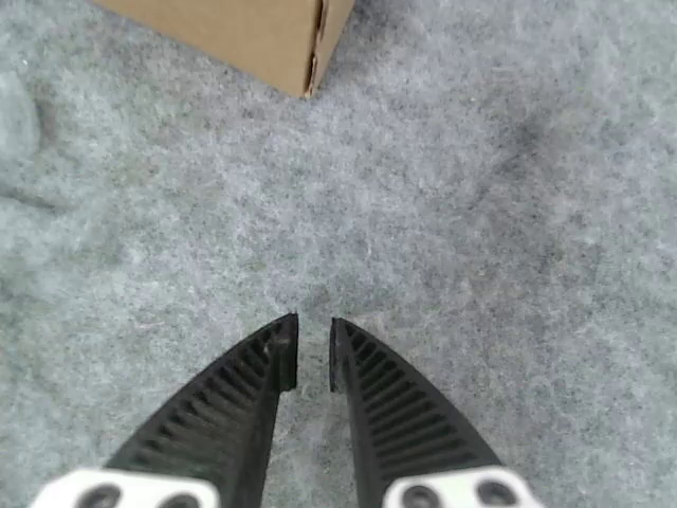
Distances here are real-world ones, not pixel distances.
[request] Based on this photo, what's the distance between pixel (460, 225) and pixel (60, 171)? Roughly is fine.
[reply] 5 inches
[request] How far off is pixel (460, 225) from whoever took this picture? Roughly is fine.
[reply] 6 inches
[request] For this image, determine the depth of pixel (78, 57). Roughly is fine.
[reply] 6 inches
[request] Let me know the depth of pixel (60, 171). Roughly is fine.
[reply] 6 inches
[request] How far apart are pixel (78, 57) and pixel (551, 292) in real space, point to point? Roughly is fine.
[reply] 6 inches
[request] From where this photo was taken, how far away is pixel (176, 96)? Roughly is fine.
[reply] 6 inches
